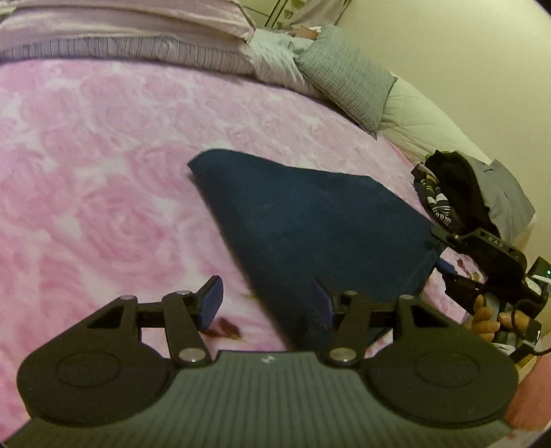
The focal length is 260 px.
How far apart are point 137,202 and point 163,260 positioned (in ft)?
0.235

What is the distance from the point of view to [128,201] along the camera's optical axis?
23.1cm

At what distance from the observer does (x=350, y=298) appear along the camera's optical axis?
95mm

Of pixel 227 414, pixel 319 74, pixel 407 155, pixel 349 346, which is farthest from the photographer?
pixel 407 155

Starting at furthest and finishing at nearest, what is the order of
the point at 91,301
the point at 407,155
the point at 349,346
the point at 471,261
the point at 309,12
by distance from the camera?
the point at 309,12 → the point at 407,155 → the point at 471,261 → the point at 91,301 → the point at 349,346

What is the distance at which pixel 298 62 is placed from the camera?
0.772 metres

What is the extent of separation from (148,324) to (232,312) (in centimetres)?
12.5

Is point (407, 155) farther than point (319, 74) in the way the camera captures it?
Yes

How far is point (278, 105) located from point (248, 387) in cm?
68.7

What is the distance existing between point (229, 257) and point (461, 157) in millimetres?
712

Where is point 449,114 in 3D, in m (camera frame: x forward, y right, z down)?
(0.881, 0.832, -0.474)

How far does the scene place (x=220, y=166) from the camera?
0.970ft

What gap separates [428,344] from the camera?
5.6 centimetres

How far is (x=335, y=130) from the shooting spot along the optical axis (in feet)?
2.322

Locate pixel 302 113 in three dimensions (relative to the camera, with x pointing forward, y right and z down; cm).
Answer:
(68.8, 10.2, -30.0)

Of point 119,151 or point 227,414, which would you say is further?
point 119,151

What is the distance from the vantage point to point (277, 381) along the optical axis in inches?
2.02

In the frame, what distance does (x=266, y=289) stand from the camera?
0.218m

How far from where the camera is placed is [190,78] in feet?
1.754

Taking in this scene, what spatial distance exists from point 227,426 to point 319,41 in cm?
107.4

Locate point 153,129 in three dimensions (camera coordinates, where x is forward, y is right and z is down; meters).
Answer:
(0.340, -0.168, -0.133)

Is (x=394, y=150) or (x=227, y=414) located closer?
(x=227, y=414)

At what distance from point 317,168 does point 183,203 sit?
0.289 m
